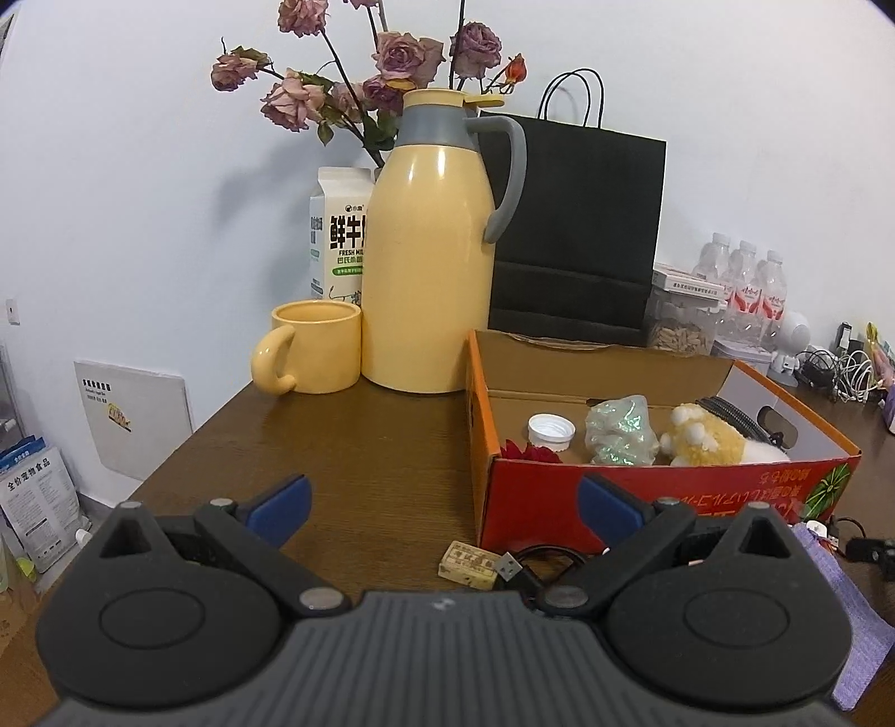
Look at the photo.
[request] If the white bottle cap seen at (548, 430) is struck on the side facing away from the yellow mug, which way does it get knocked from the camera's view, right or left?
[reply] left
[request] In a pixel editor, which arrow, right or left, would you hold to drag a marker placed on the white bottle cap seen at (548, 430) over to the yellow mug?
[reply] left
